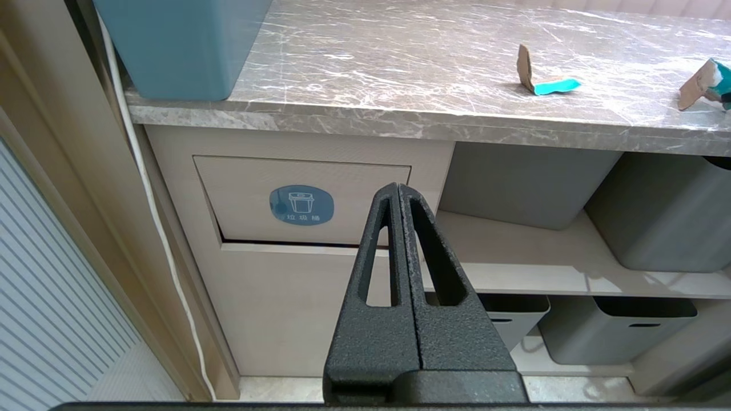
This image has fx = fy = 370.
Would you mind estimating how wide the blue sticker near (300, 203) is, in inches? roughly 4.0 in
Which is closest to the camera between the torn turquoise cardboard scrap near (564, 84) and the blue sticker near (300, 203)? the torn turquoise cardboard scrap
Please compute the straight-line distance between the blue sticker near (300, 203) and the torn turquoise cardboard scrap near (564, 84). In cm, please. roughly 41.4 cm
